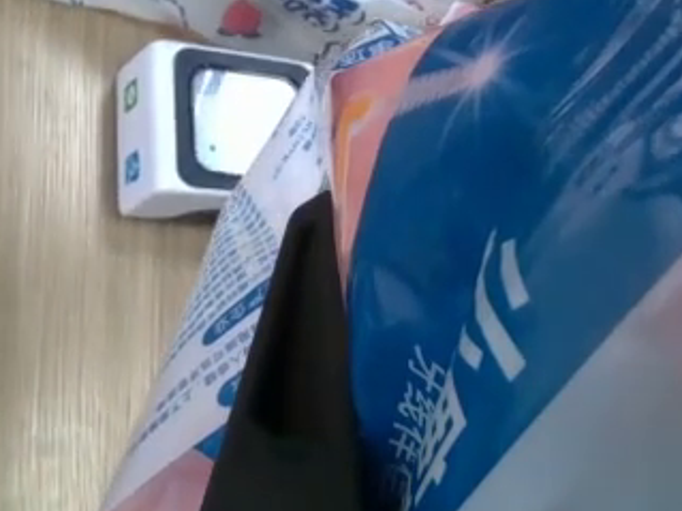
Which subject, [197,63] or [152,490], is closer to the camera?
[152,490]

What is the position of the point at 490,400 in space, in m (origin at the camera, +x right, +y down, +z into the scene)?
(0.013, 0.013, 0.061)

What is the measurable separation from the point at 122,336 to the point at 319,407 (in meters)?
0.34

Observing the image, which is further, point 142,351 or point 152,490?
point 142,351

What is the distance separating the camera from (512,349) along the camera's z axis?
0.06 meters

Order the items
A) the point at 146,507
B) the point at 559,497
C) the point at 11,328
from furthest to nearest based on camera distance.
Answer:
the point at 11,328
the point at 146,507
the point at 559,497

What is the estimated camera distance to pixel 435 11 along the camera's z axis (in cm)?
43.3

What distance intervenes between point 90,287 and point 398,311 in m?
0.35

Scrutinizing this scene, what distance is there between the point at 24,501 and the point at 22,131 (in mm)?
201

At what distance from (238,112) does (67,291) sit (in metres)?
0.14

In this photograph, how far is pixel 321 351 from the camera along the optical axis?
83 millimetres

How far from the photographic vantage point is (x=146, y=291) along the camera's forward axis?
404 mm

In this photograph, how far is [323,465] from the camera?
0.238ft

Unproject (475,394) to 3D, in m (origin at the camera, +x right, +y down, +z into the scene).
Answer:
(0.012, 0.012, 0.062)

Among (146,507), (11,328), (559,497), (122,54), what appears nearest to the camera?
(559,497)

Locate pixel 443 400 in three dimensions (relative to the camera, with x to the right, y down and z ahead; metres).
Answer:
(0.010, 0.014, 0.067)

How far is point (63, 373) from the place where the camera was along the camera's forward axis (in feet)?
1.20

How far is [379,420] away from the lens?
0.08 metres

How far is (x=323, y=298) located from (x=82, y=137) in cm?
35.4

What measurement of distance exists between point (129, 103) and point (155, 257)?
0.09 meters

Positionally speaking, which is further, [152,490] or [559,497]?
[152,490]

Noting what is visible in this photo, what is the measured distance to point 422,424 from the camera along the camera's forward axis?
0.07 meters

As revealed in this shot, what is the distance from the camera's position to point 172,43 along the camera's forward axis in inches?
15.30
